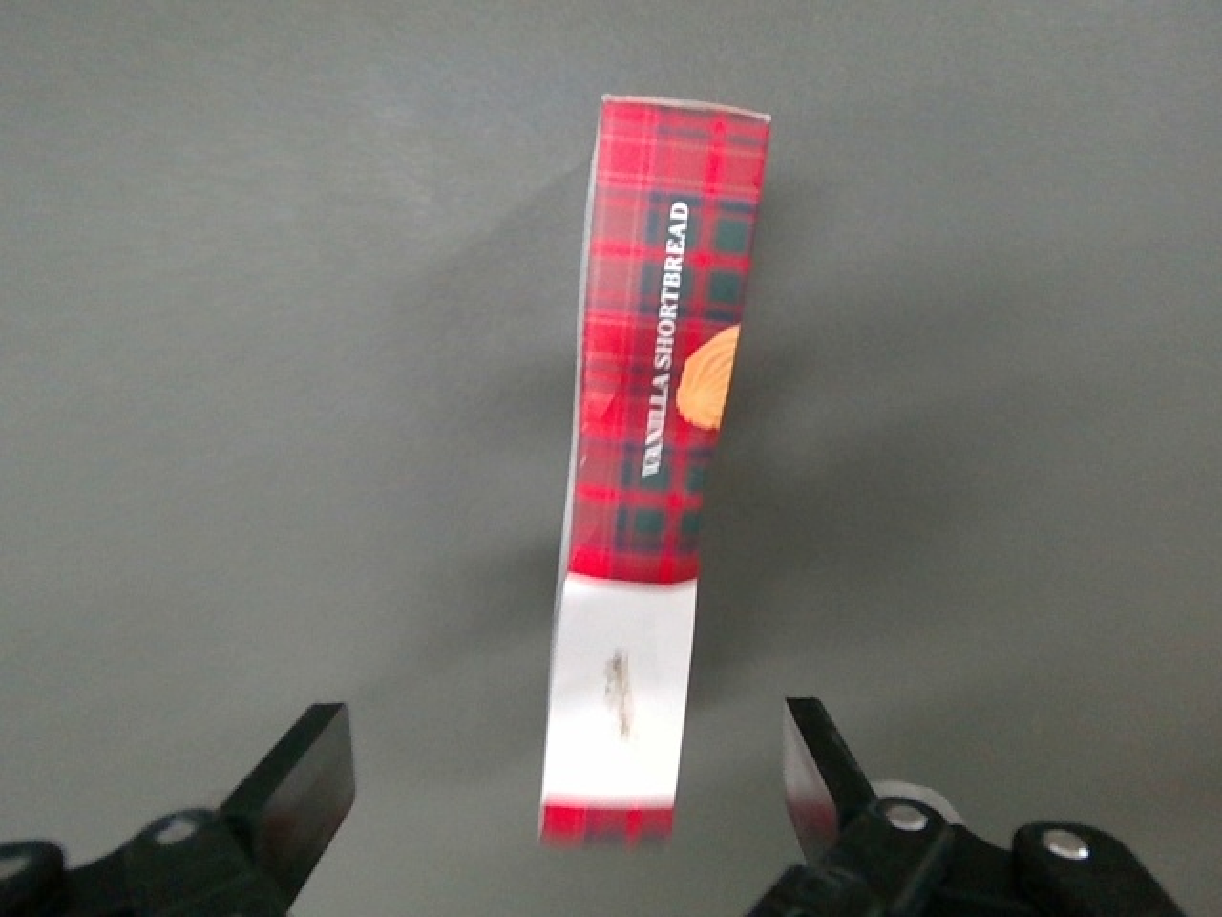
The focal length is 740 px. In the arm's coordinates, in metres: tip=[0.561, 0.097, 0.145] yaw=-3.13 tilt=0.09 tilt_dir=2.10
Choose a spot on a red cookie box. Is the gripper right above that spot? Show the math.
Red cookie box: pixel (650, 461)
Where the gripper would land: (564, 623)
Offset right in the picture: about 0.024 m
Offset up in the picture: about 0.046 m
Picture right, in the arm's axes = (cos(yaw), sin(yaw)) = (cos(-3.13), sin(-3.13)) = (-1.000, -0.012)
Picture up, in the arm's axes = (-sin(yaw), cos(yaw)) = (0.012, -1.000)
Move = offset right * picture right + offset up * picture up = 0.024 * (-1.000, -0.012) + 0.046 * (0.012, -1.000) = (-0.023, -0.046) m
New position = tip + move = (0.561, 0.097) + (-0.023, -0.046) = (0.538, 0.051) m
Length of the move = sqrt((-0.023)^2 + (-0.046)^2) = 0.051 m
Lined up (within 0.02 m)? 0.051 >= 0.02, so no
